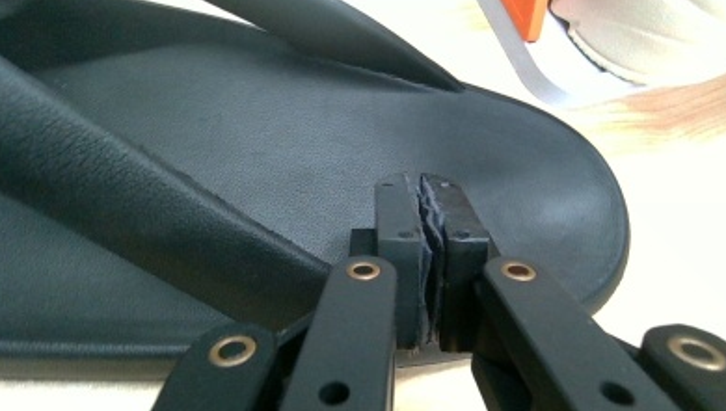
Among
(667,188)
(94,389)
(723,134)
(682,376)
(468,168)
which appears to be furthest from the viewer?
(723,134)

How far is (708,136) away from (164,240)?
250 mm

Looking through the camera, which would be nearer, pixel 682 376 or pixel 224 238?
pixel 682 376

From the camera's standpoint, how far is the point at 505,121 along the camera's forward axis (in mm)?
167

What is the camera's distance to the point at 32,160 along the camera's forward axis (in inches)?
3.00

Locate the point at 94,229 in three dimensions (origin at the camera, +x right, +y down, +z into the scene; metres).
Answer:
(-0.056, 0.005, 0.086)

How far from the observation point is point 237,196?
0.12 metres

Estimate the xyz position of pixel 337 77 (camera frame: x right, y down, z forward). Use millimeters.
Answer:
(-10, -51, 162)

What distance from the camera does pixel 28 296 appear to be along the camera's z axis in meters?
0.09

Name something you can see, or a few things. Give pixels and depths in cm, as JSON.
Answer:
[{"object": "strap", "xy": [120, 211], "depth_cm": 8.2}]

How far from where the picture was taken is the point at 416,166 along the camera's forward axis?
0.15 meters

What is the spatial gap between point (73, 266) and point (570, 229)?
0.509 ft

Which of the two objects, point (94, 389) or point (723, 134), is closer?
point (94, 389)

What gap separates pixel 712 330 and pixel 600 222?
0.07m

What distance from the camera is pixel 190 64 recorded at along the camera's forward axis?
5.68 inches

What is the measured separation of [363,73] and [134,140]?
0.09 m

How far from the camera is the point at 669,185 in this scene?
18.3 centimetres

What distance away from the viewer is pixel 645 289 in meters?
0.16
